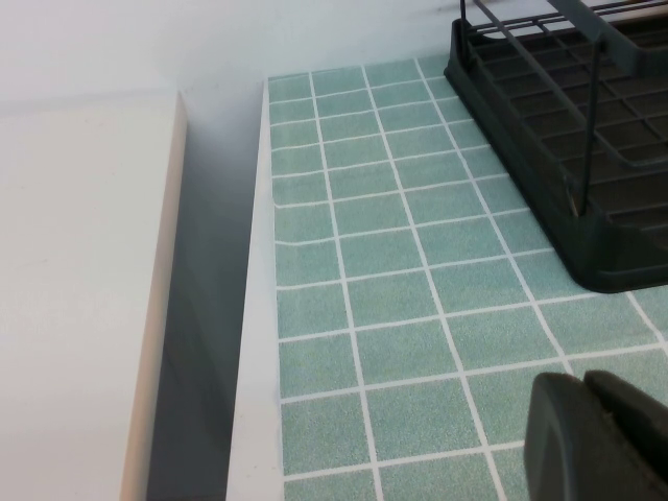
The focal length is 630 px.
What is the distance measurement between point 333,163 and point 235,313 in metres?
0.374

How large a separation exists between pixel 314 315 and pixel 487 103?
0.227 m

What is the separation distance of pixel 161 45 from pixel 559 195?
15.55 inches

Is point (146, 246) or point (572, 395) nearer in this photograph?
point (572, 395)

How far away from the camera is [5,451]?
31.5cm

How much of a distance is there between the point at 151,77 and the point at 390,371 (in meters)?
0.417

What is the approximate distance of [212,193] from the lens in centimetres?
68.4

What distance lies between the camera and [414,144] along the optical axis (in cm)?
48.2

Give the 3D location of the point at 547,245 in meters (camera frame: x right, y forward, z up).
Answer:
(0.124, 0.375, 0.006)

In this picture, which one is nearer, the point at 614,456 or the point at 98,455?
the point at 614,456

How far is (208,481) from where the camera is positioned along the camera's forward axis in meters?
1.014

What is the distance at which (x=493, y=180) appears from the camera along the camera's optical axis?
17.10 inches

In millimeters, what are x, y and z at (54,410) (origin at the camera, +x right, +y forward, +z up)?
(-146, 333, -80)

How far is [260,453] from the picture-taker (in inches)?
11.37

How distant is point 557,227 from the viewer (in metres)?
0.364

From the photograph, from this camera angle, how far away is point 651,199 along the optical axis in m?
0.392

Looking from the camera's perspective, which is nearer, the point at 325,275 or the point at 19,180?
the point at 325,275

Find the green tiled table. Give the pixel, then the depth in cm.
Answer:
[397, 262], 37.9 cm
